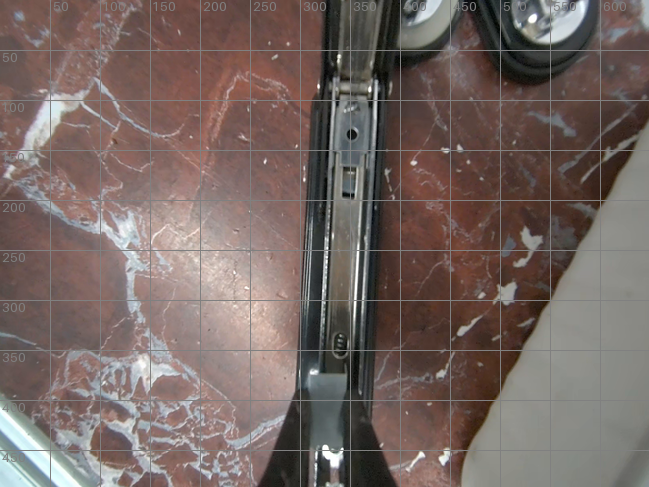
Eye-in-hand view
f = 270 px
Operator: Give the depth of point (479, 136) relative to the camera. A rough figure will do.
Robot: The depth is 12 cm.
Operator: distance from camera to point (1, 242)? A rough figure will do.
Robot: Maybe 13 cm.
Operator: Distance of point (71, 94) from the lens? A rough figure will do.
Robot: That's 12 cm.
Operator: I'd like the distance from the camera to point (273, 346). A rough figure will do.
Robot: Point (273, 346) sits about 13 cm away.
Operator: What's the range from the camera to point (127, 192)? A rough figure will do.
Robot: Close to 13 cm.
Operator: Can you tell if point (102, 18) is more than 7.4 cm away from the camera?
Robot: yes
